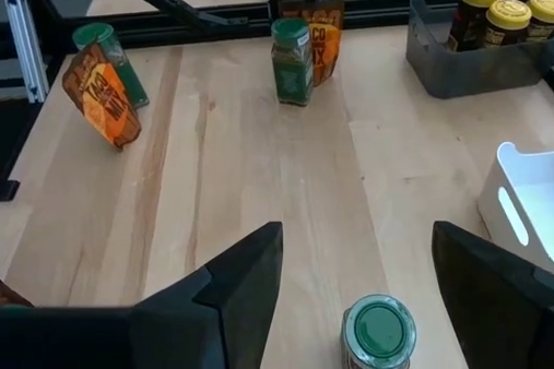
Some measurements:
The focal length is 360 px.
Question: If this photo were cropped to just its left half, would most of the taco packet at pixel (x=93, y=85) survive the crop?
Answer: yes

Question: If I put my fingers on the right side of the green-lidded jar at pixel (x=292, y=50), from the camera's view, are they between the green-lidded jar and the taco packet at pixel (x=93, y=85)?
Answer: no

Question: If the dark grey tray at pixel (x=481, y=70) were pushed a little toward the left edge of the frame, would it get farther from the centre?
Answer: no

Question: If the green-lidded jar were moved across to the opposite side of the gripper, which way would it go in the image, right or left?
Answer: right

